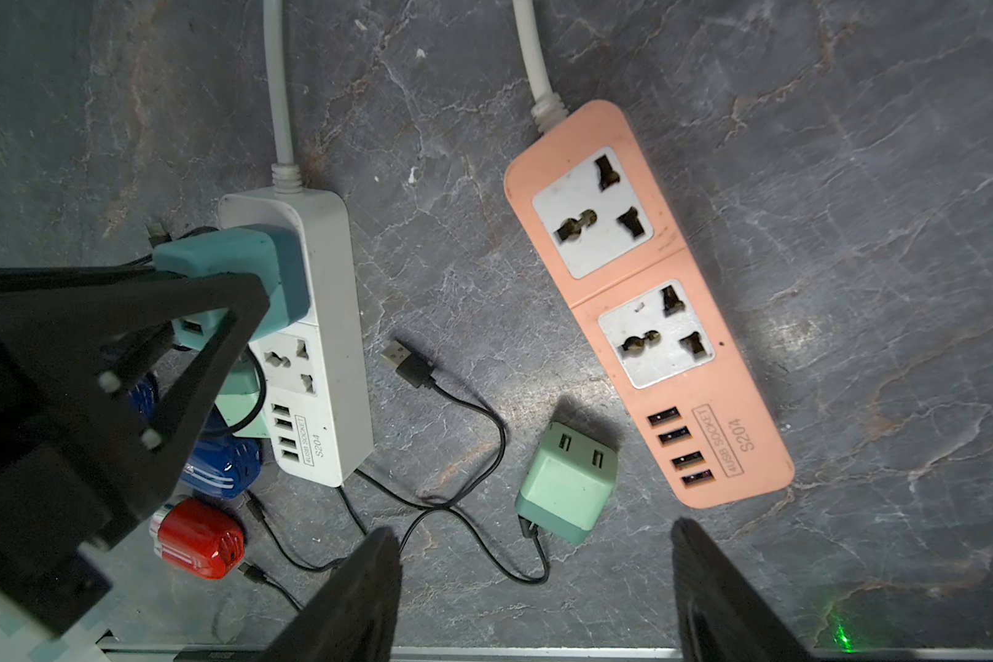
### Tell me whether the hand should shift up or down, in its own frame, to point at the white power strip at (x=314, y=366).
down

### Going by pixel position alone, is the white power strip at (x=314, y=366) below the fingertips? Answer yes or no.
no

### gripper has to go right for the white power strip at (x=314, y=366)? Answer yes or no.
no

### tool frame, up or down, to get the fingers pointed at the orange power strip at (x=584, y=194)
up

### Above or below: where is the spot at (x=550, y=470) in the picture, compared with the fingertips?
above

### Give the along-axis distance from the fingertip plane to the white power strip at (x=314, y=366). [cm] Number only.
12.6

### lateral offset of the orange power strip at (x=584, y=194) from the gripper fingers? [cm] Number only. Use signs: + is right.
1.8

